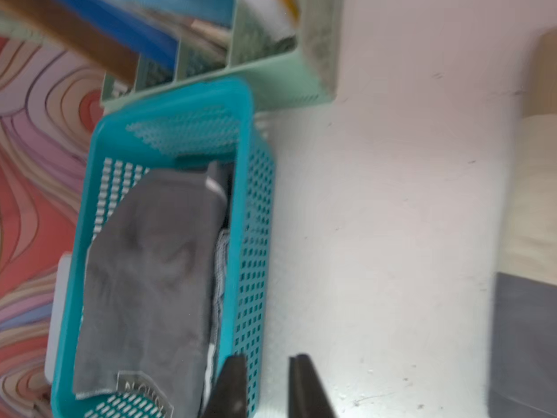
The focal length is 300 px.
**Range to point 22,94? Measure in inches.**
20.4

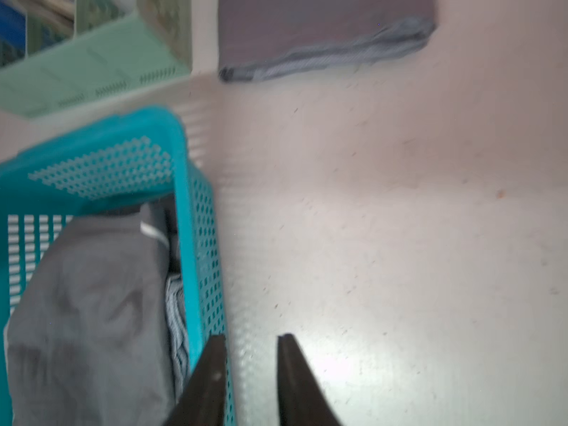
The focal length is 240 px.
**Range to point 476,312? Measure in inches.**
8.7

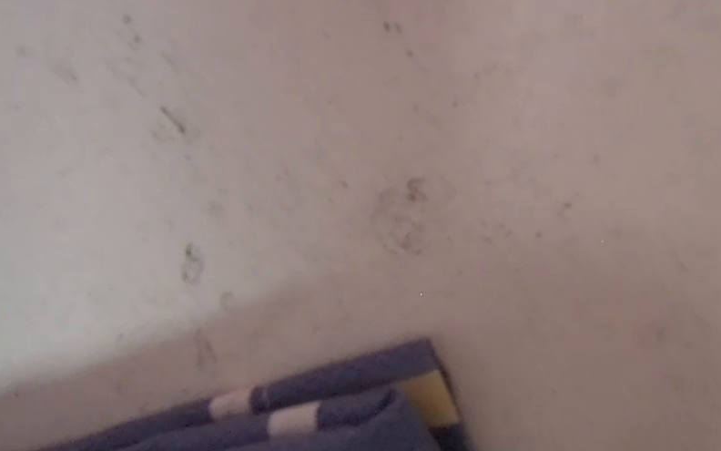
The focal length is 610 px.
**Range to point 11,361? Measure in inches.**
5.2

